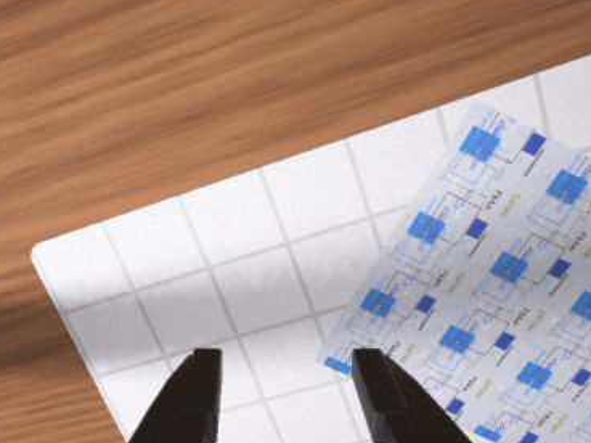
The picture puts pixel (267,231) at a depth of 344 millimetres.
From the look of it, pixel (79,345) is 372 millimetres from the camera.
The distance from the camera to pixel (333,384) is 389 millimetres.
The z-distance from the camera to pixel (95,55) is 301 millimetres.
The distance from the camera to pixel (341,153) is 327 millimetres.
